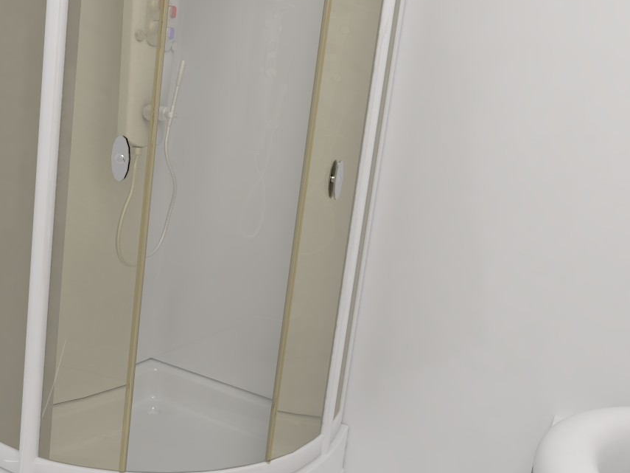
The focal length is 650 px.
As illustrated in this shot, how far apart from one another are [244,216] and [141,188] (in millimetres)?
837

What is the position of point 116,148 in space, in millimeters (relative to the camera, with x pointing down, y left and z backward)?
(-208, 470, -1551)

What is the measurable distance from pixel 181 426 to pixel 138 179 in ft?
3.86

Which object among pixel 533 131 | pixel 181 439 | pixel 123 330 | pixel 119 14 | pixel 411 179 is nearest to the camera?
pixel 119 14

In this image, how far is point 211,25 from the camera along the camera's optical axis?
2.39 metres

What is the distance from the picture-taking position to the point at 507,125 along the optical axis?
198 centimetres

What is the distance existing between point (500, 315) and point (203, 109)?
1291mm

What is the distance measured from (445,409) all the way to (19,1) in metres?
1.71

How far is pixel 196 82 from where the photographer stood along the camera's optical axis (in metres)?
2.44

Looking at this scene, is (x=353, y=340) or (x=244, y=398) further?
(x=244, y=398)

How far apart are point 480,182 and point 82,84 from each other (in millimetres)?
1181

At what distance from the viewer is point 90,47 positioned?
1.54 m

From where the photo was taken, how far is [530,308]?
6.56ft

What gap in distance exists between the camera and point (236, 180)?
7.89ft

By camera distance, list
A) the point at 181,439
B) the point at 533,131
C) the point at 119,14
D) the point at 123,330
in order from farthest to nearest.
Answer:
the point at 181,439, the point at 533,131, the point at 123,330, the point at 119,14

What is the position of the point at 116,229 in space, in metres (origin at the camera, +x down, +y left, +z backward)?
(-0.02, 0.49, -1.60)

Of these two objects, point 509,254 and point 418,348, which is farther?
point 418,348

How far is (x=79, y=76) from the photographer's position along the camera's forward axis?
1.55 meters

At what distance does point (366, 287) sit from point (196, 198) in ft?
2.46

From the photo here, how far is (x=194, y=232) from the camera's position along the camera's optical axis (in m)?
2.51

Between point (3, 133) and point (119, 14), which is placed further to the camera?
point (3, 133)

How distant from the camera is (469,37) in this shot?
6.57ft

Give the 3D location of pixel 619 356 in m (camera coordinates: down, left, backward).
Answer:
(0.35, -0.89, -1.90)
